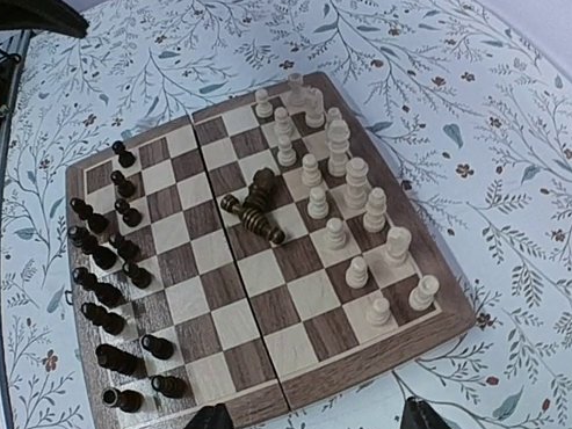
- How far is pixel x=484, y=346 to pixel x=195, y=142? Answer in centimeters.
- 30.3 cm
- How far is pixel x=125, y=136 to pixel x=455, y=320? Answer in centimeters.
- 37.5 cm
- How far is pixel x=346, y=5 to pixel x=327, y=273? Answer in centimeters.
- 40.9 cm
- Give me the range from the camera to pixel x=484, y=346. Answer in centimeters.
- 25.9 cm
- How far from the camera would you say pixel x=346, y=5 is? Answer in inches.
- 19.8 in
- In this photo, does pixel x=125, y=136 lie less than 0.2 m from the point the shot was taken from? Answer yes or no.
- no
